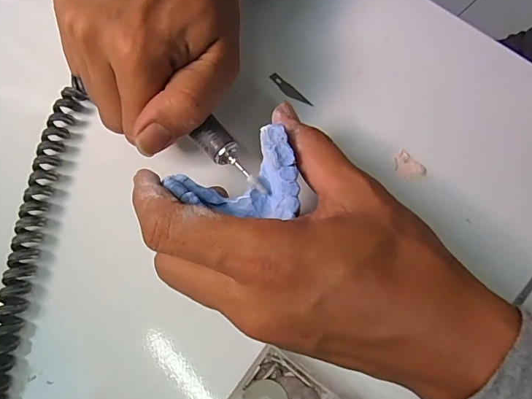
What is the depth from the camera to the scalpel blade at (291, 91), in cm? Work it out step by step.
Opposite edges: (272, 73), (310, 106)
Physical size across the view ≈ 3.4 cm
Size in pixels = √((310 − 272)² + (106 − 73)²) = 50 px
Focal length ≈ 420 px
Distance from the camera = focal length × physical size / size in pixels = 420 × 3.4 / 50 = 28.6 cm
